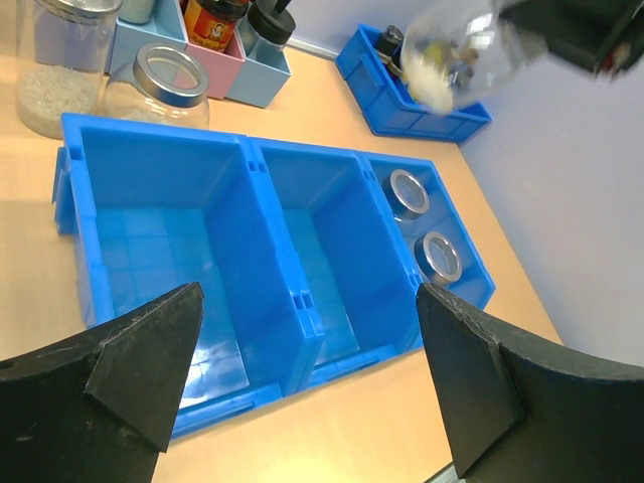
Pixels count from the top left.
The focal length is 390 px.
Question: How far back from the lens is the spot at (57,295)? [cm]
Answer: 32 cm

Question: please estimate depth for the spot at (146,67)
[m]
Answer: 0.35 m

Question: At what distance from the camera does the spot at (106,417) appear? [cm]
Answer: 9 cm

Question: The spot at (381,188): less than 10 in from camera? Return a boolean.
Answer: false

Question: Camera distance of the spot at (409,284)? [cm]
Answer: 42 cm

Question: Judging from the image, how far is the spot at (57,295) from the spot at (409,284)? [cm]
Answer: 32 cm

